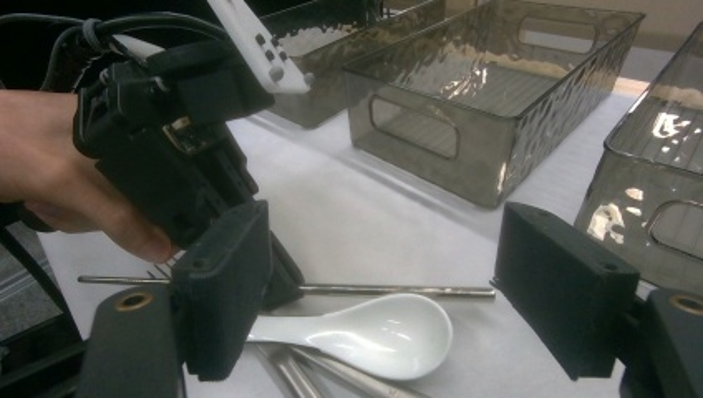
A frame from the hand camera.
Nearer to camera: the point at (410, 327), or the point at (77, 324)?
point at (410, 327)
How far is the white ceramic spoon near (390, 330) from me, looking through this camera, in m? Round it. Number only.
0.19
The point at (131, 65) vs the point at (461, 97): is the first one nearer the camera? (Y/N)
Y.
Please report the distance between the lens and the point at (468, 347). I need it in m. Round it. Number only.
0.19
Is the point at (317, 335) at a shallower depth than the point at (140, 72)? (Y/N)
N.
